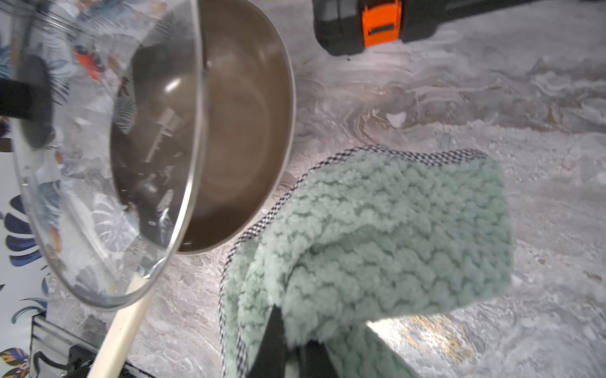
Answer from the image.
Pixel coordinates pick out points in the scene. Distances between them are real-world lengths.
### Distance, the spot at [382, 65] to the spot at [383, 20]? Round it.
Somewhere around 6 cm.

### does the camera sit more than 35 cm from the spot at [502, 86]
No.

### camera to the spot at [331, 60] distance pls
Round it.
Maybe 29 cm.

